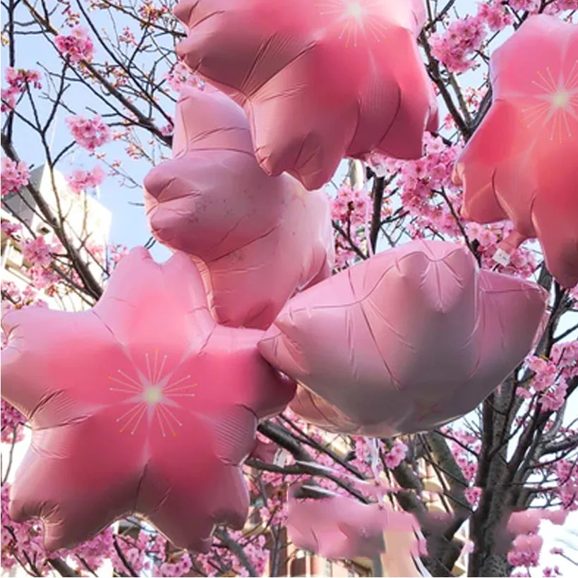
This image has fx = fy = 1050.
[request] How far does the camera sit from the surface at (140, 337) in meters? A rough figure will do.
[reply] 1.9 m.
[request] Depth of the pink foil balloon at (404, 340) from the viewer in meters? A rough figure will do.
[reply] 1.7 m.
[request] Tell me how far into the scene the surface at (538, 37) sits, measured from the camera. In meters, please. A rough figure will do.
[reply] 2.0 m.
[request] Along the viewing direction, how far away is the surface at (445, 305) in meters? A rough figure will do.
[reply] 1.7 m.
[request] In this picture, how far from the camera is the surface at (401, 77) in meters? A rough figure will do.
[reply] 1.9 m.
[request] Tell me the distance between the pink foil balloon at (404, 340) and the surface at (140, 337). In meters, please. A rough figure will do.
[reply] 0.5 m.
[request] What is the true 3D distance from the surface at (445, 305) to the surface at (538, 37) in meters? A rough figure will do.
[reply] 0.6 m.
